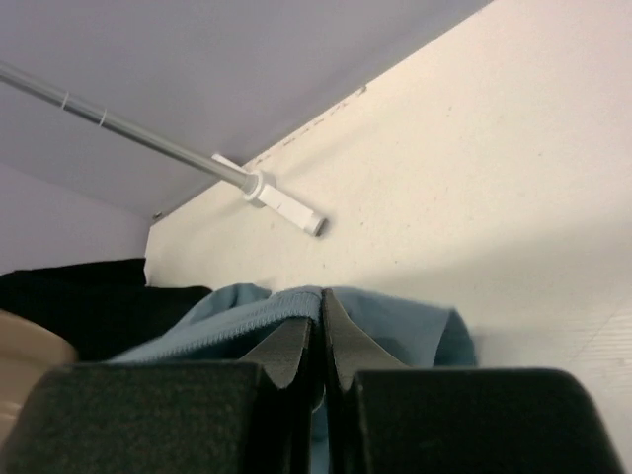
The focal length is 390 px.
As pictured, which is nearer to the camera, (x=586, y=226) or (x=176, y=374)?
(x=176, y=374)

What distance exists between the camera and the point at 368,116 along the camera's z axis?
530mm

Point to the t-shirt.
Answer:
[222, 318]

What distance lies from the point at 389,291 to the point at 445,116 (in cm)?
21.0

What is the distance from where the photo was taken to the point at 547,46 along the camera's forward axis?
1.249 feet

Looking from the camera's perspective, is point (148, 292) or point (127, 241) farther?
point (127, 241)

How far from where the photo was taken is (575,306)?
0.297 m

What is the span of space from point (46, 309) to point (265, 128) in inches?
18.10

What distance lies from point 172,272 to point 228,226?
19.3cm

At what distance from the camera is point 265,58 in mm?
563

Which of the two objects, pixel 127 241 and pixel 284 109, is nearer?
pixel 284 109

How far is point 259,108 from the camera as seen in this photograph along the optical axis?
0.651 metres

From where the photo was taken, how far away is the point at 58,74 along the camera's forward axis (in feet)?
1.940

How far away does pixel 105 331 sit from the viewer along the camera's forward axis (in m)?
0.598

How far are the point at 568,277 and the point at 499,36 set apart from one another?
11.14 inches

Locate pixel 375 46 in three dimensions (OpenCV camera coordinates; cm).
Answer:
(7.3, -27.5, 54.2)

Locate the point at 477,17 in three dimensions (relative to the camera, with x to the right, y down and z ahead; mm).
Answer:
(182, -267, 454)

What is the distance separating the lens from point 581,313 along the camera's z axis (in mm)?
293
